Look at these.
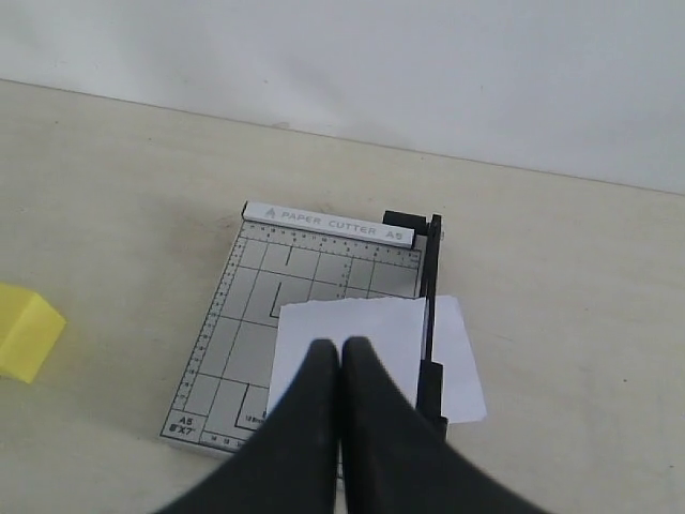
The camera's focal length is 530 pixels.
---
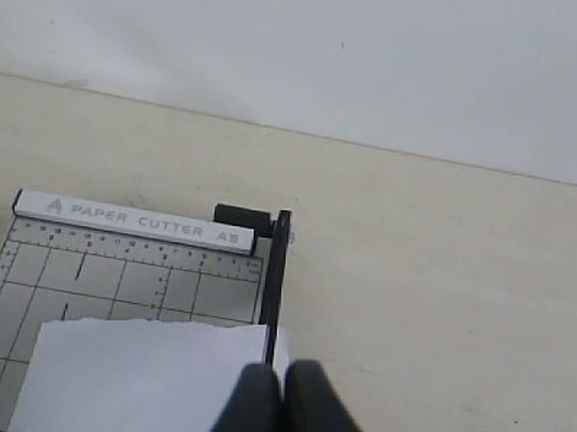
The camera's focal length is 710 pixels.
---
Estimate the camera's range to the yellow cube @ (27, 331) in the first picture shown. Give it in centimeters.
44.4
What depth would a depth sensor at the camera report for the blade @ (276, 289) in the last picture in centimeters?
47.4
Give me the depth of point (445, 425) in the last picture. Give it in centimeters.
47.8
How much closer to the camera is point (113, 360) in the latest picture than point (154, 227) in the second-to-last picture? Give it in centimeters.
11.4
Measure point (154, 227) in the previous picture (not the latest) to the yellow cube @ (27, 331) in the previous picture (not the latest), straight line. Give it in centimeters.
15.4
